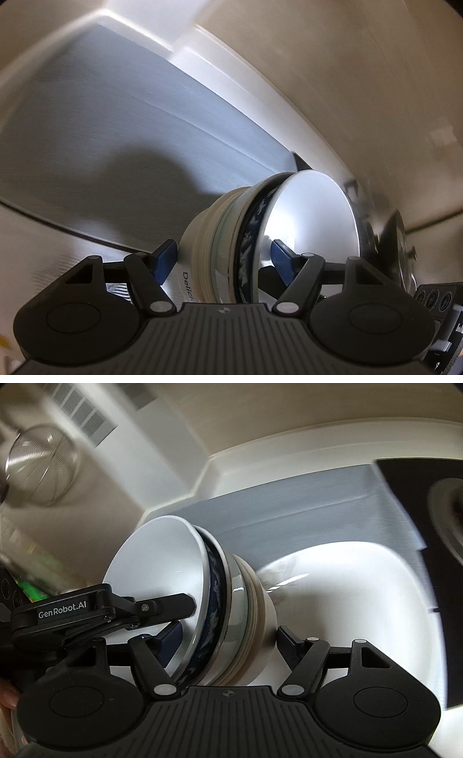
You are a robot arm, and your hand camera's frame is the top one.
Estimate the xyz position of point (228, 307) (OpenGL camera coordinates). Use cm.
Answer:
(0.1, -3.5, -6.2)

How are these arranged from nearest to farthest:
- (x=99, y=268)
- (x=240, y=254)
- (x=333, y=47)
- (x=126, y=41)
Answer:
(x=99, y=268), (x=240, y=254), (x=126, y=41), (x=333, y=47)

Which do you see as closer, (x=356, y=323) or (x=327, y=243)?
(x=356, y=323)

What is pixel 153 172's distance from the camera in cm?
26.2

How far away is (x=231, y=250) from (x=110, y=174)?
0.180 metres

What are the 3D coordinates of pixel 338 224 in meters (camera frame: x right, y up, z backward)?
(0.100, -0.024, -0.172)

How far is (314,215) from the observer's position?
180 mm

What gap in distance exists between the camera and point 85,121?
21.4cm

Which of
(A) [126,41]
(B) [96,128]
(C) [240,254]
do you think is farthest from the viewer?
(A) [126,41]

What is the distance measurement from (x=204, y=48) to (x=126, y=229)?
1.332 feet

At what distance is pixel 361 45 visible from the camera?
1.091ft

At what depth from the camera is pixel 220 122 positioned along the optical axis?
368 millimetres

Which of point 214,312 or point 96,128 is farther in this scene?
point 96,128

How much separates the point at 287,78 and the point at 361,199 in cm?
58.1

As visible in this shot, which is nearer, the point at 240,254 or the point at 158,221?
the point at 240,254

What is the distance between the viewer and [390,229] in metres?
0.628

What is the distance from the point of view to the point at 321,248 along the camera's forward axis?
0.597 feet

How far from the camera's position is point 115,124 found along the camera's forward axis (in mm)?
242

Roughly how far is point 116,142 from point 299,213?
0.220 meters

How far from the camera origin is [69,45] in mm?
178

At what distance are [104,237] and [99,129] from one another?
0.131 m

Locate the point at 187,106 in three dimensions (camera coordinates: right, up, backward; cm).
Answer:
(-6.1, 14.4, -32.8)

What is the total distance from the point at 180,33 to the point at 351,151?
0.631 meters
